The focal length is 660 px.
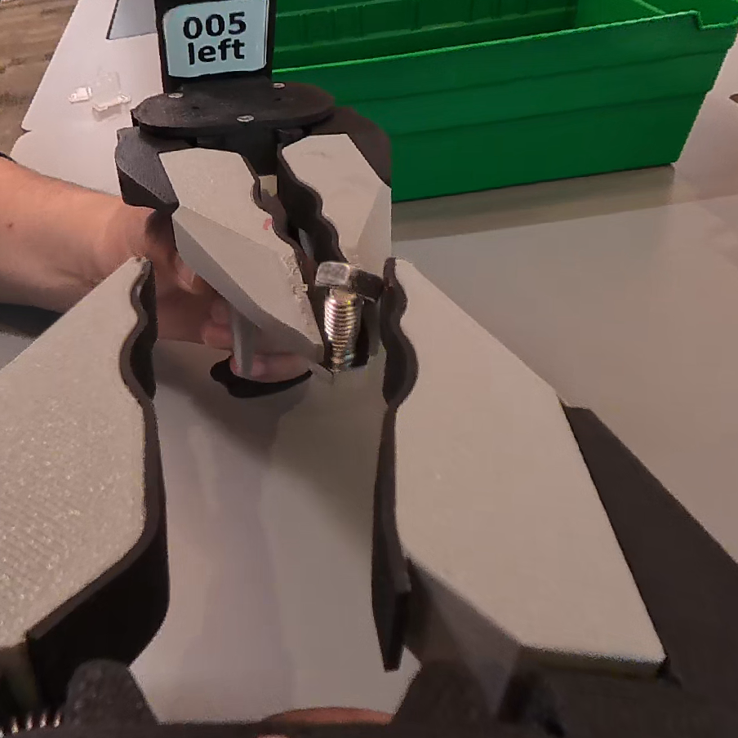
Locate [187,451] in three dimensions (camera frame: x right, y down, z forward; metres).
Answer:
(-0.086, 0.037, 0.293)

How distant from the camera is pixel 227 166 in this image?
194 mm

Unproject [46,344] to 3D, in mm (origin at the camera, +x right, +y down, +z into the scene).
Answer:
(-51, -4, 97)

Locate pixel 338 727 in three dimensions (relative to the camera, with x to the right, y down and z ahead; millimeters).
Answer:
(-3, 29, 55)

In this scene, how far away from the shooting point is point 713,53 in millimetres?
411

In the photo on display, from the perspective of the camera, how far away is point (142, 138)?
0.694ft

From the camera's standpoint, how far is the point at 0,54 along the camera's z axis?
123.43 inches

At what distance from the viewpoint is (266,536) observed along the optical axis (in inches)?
10.37

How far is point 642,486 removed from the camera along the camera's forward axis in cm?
8.7

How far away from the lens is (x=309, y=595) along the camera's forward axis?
24.6cm

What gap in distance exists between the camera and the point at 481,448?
0.089 metres

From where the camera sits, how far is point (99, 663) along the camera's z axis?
5.9 centimetres
